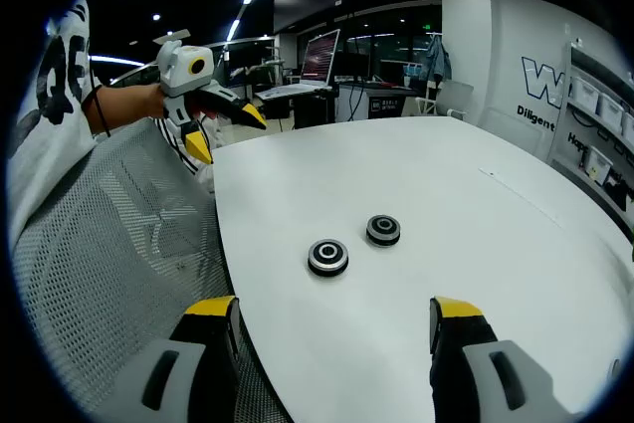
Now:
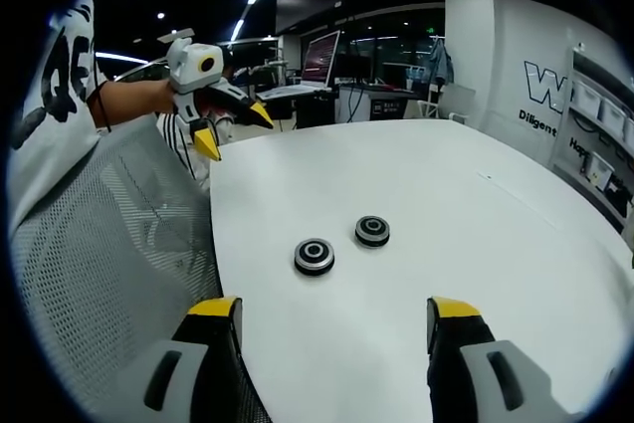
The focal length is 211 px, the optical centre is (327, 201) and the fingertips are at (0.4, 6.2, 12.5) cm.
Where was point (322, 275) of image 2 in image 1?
[335, 276]
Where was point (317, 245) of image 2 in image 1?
[331, 246]
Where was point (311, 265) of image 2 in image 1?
[325, 266]
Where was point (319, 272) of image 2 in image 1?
[333, 273]
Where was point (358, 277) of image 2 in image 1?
[370, 277]
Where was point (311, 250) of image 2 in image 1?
[325, 251]
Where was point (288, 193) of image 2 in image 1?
[294, 194]
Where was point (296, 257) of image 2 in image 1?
[309, 258]
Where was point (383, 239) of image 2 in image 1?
[394, 238]
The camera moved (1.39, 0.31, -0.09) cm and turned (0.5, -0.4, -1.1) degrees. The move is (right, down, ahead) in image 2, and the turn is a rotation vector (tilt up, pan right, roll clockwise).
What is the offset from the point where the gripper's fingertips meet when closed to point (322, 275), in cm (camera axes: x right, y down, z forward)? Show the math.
Match in image 1: (335, 276)
Lens distortion: small
Corrected for the turn = (335, 276) rotated by (-0.5, 0.4, 1.1) degrees = (335, 278)
Disparity in x = 335 - 322 = 13 px
Pixels from centre = 335 - 327 = 8 px
Depth = (focal length * move right - pixels from centre * move ahead) / disparity = (211 * 1.39 - 8 * (-0.09)) / 13 = (293.29 - (-0.72)) / 13 = 294.01 / 13 = 22.6 cm
Right of the camera ~ -0.6 cm
Down from the camera ~ 8.2 cm
Offset = (right, down, depth) - fingertips = (-0.6, 8.2, 22.6) - (0.4, 6.2, 12.5) = (-1.0, 2.0, 10.1) cm
Would the fingertips close on that exact spot? no
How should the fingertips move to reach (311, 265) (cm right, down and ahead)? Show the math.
Match in image 1: (325, 266)
Lens distortion: too large to triangulate
Depth by eye ~ 20.7 cm
Right of the camera ~ -1.6 cm
Down from the camera ~ 6.5 cm
Offset = (right, down, depth) - fingertips = (-1.6, 6.5, 20.7) - (0.4, 6.2, 12.5) = (-2.0, 0.3, 8.2) cm
Would the fingertips close on that exact spot? no
